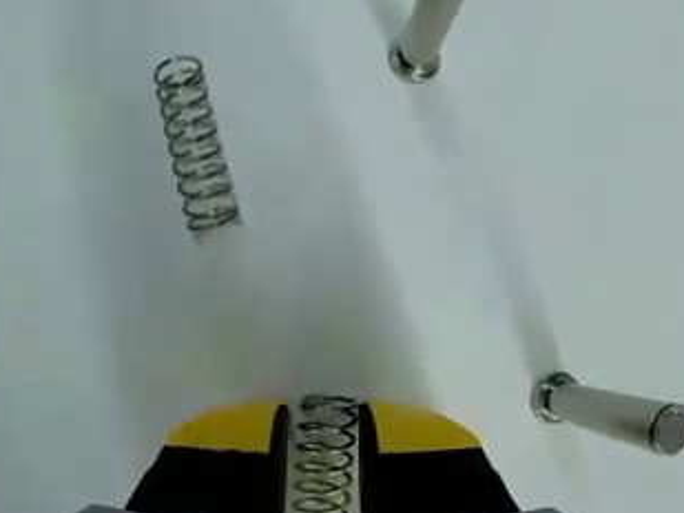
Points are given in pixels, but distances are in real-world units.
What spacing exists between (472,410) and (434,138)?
0.272 ft

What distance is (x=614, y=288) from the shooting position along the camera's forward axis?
0.456ft

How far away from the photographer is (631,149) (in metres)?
0.146

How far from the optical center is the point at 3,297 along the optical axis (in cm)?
12.1

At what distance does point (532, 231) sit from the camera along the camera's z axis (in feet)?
0.455

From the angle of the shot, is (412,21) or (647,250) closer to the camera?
(412,21)

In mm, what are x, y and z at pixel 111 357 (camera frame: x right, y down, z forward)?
(-66, 31, 123)

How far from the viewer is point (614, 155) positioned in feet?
0.476

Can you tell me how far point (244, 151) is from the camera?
0.134 meters

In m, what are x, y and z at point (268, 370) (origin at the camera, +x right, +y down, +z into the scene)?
(-0.020, 0.032, 0.127)

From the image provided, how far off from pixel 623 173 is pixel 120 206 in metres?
0.168

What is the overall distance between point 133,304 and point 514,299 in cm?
11.2

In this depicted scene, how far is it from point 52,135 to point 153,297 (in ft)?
0.212

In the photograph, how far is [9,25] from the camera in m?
0.131

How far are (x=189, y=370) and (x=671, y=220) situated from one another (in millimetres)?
173

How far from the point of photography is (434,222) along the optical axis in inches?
5.36

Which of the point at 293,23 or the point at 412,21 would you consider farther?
the point at 293,23

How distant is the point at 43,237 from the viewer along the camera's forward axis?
0.124m

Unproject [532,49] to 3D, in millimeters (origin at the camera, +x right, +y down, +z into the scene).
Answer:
(70, -72, 148)
